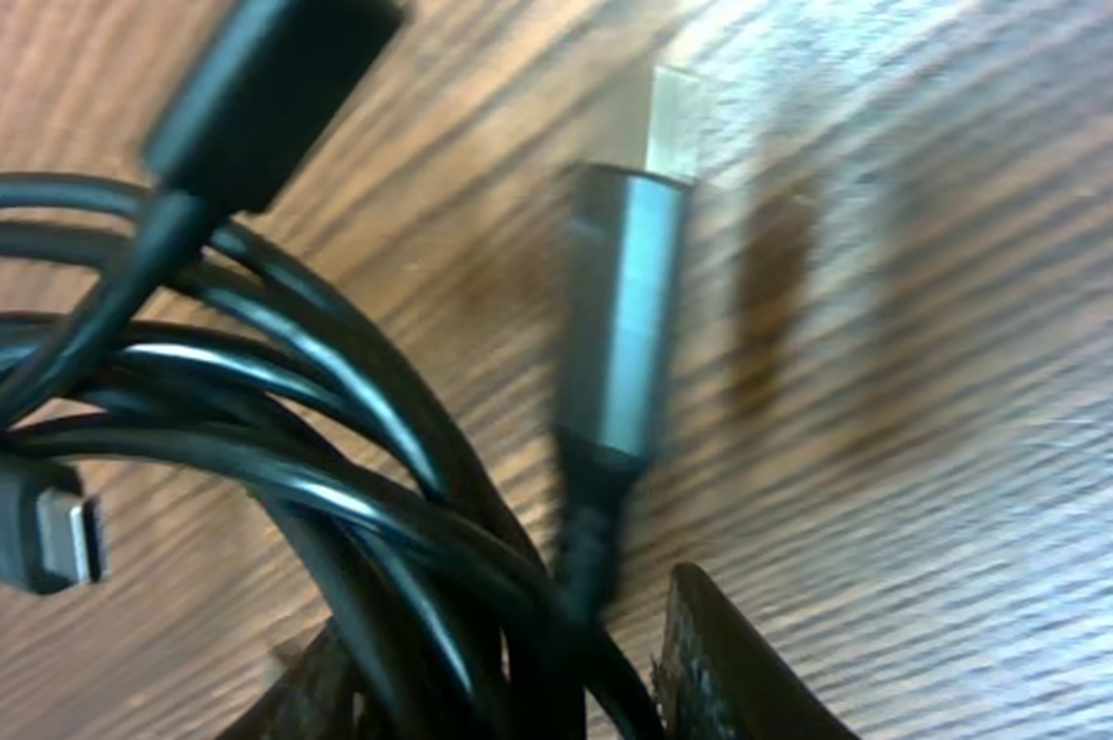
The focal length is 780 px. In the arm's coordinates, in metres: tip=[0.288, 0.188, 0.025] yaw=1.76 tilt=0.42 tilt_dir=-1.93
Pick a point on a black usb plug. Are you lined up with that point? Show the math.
Black usb plug: pixel (1, 514)
Where the gripper would land: (562, 600)
Error right in the picture ≈ -0.053 m
Error up in the picture ≈ 0.015 m
Picture right, in the arm's axes = (cos(yaw), sin(yaw)) = (cos(1.76), sin(1.76)) = (-0.188, 0.982)
Picture up, in the arm's axes = (-sin(yaw), cos(yaw)) = (-0.982, -0.188)
Move = error right * picture right + error up * picture up = -0.053 * (-0.188, 0.982) + 0.015 * (-0.982, -0.188) = (-0.005, -0.055) m
Target = tip + move = (0.288, 0.188) + (-0.005, -0.055) = (0.283, 0.133) m
Distance to move = sqrt((-0.005)^2 + (-0.055)^2) = 0.055 m
Lined up (within 0.02 m)? 0.055 >= 0.02, so no
